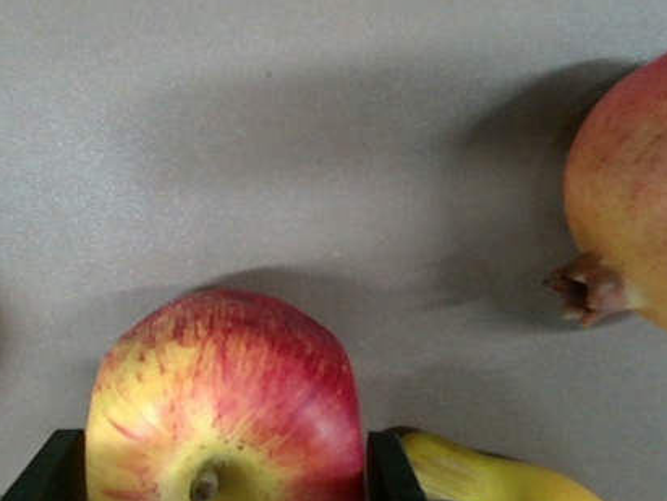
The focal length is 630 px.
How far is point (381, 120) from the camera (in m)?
0.182
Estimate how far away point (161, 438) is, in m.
0.128
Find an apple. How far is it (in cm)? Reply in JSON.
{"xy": [224, 435], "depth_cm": 13.0}
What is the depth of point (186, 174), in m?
0.186
